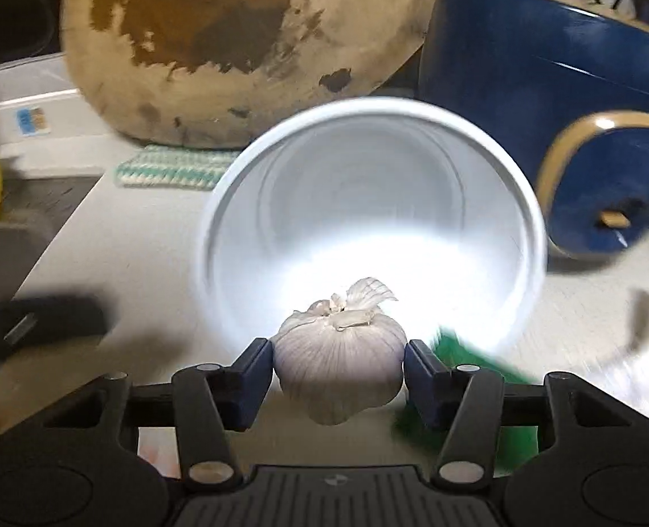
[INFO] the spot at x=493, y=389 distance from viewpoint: 83 mm
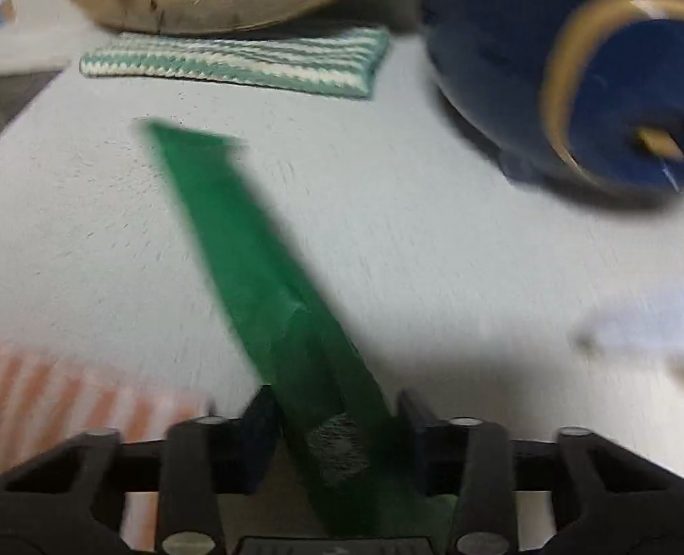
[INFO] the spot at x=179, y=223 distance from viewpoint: 243 mm
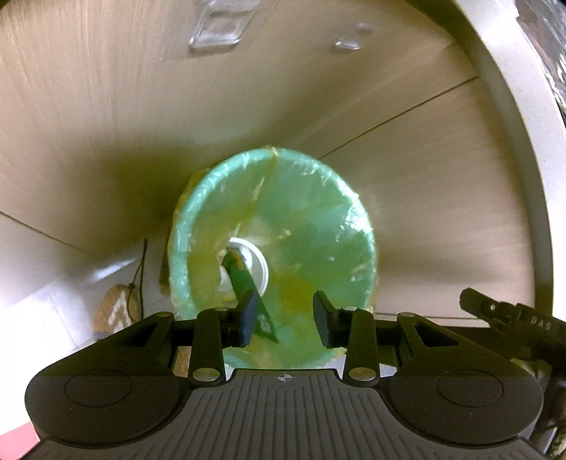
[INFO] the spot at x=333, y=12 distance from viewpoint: 115 mm
